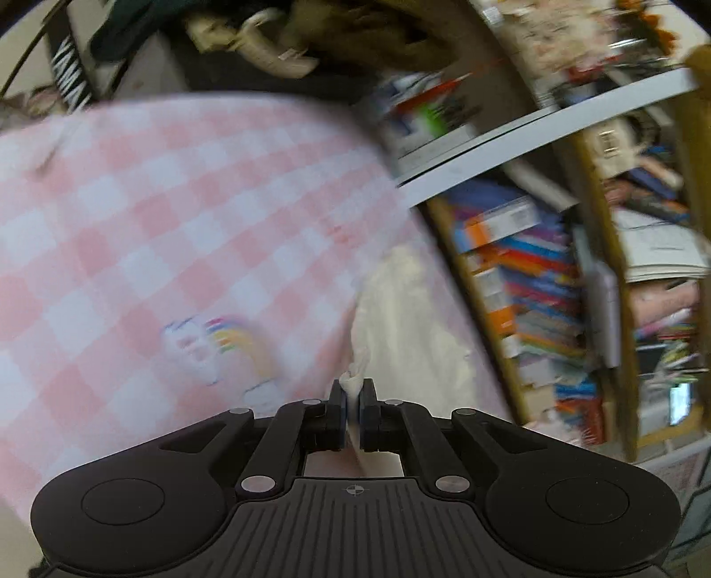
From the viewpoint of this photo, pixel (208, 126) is 221mm away.
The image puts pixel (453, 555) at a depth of 40mm.
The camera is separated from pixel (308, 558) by 40mm.
